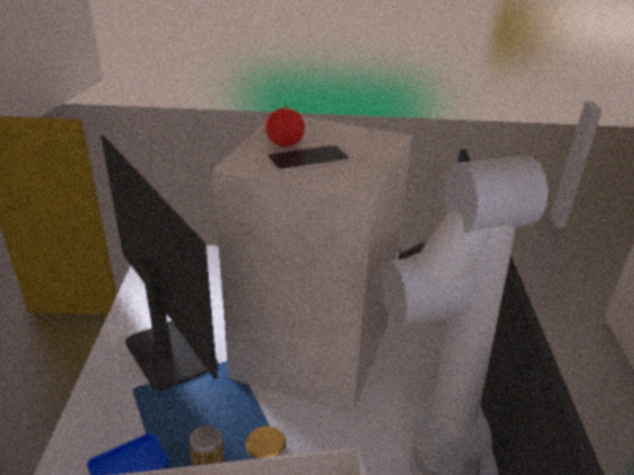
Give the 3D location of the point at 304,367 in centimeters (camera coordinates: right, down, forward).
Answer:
(-2.8, 29.1, 134.7)

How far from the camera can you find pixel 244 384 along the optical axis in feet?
4.723

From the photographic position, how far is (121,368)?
147.2cm

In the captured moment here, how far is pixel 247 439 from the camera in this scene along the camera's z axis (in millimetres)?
1260

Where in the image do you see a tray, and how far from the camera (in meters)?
(129,458), 1.249 meters

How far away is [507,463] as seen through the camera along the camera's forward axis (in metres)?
1.193

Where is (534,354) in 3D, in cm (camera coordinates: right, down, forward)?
(39.1, 21.2, 108.4)

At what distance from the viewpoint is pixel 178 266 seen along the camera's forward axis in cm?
123.4

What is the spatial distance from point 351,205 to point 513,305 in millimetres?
401

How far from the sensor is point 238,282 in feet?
4.212

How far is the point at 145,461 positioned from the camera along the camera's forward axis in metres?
1.243

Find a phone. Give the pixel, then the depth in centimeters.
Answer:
(307, 159), 119.8 centimeters

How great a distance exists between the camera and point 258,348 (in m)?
1.366
